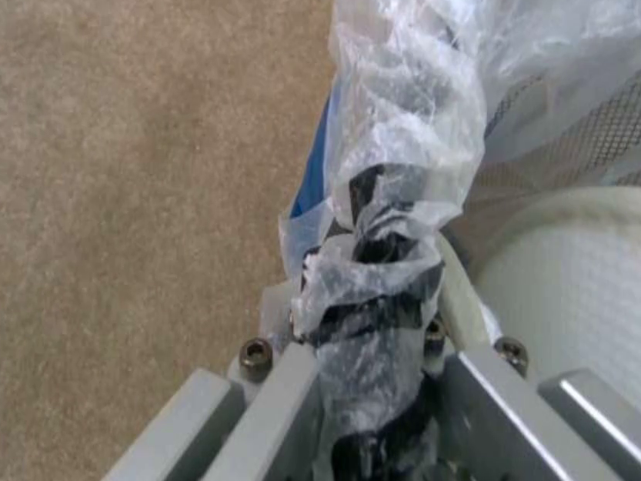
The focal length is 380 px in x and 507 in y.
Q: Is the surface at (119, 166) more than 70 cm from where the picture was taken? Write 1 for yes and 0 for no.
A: 0
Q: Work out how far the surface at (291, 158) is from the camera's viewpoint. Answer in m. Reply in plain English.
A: The distance from the camera to the surface at (291, 158) is 0.405 m.
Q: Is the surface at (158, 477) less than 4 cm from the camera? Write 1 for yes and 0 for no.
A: 0
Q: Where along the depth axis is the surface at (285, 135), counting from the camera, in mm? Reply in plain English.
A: The surface at (285, 135) appears at a camera distance of 411 mm.
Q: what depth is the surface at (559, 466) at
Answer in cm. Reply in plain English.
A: Along the camera's viewing axis, the surface at (559, 466) is 6.6 cm out.
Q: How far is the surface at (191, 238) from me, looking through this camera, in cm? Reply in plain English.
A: Seen from the camera, the surface at (191, 238) lies at a depth of 34.4 cm.
